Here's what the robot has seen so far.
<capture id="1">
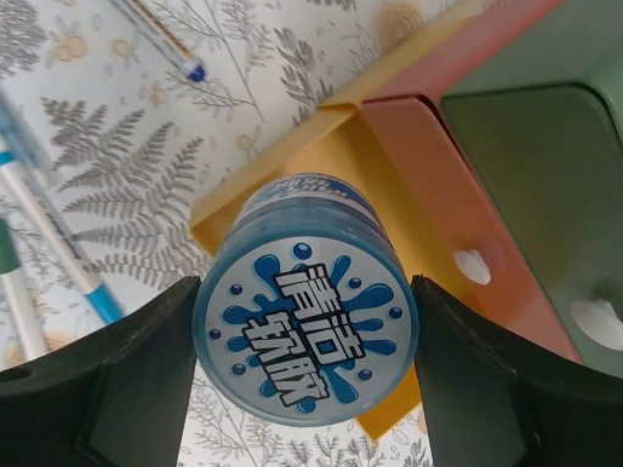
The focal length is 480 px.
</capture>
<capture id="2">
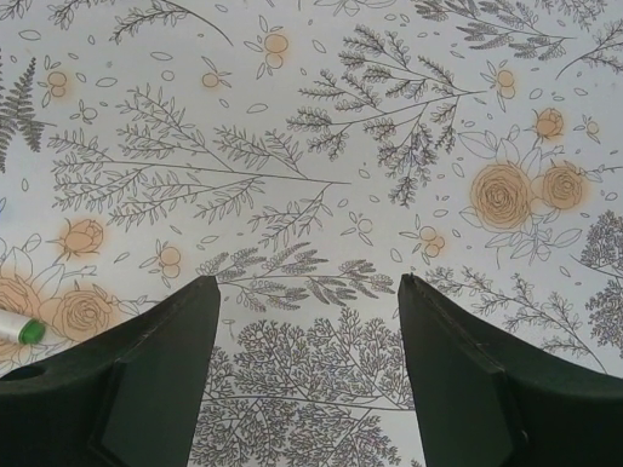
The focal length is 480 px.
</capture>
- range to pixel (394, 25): 27 centimeters
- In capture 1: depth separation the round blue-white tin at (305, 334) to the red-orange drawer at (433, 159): 7 centimeters
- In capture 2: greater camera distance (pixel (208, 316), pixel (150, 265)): pixel (150, 265)
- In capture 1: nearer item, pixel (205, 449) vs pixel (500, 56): pixel (500, 56)
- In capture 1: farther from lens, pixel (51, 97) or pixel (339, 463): pixel (339, 463)
